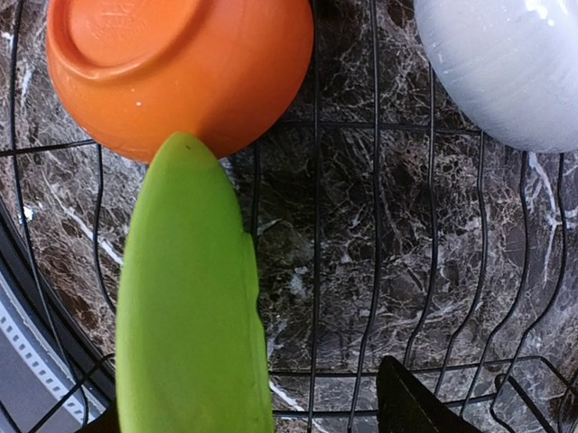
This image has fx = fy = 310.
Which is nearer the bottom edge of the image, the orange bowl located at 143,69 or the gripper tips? The gripper tips are closer to the bottom edge than the orange bowl located at 143,69.
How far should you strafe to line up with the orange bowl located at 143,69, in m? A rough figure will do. 0.04 m left to line up with the orange bowl located at 143,69.
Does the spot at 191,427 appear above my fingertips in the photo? No.
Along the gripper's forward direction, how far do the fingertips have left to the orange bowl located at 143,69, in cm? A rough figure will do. Looks like 2 cm.
